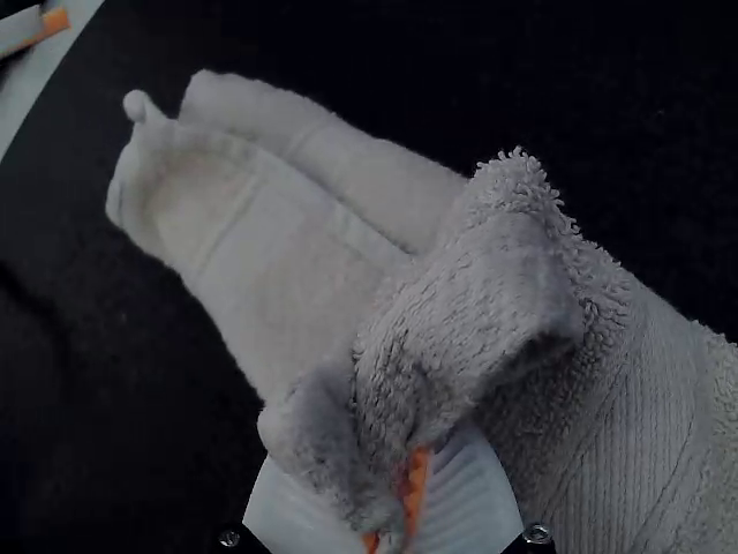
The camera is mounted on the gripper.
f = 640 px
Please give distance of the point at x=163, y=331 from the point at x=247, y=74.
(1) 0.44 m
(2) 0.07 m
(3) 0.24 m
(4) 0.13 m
(4)
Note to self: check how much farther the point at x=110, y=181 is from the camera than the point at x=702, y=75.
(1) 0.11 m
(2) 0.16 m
(2)
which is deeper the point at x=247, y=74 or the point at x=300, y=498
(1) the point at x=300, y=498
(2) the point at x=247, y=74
(2)
